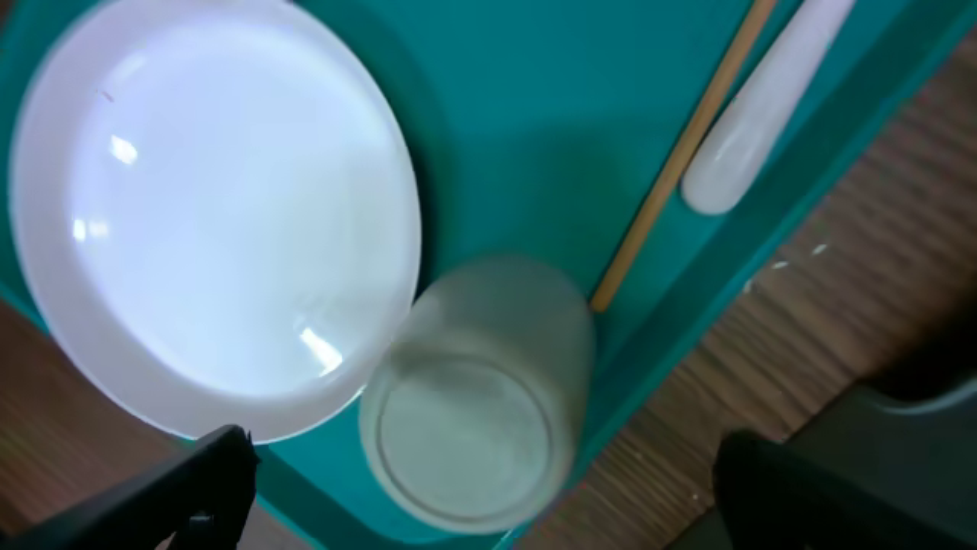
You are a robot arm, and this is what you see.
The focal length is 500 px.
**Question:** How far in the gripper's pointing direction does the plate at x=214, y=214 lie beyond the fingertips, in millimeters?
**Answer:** 139 millimeters

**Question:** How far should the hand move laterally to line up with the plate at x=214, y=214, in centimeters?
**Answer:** left by 12.2 centimeters

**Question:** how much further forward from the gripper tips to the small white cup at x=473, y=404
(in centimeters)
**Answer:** 2.5 centimeters

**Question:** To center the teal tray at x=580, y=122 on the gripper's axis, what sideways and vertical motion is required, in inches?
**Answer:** right by 1.4 inches, up by 1.8 inches

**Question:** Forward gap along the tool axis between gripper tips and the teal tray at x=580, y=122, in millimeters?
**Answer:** 125 millimeters

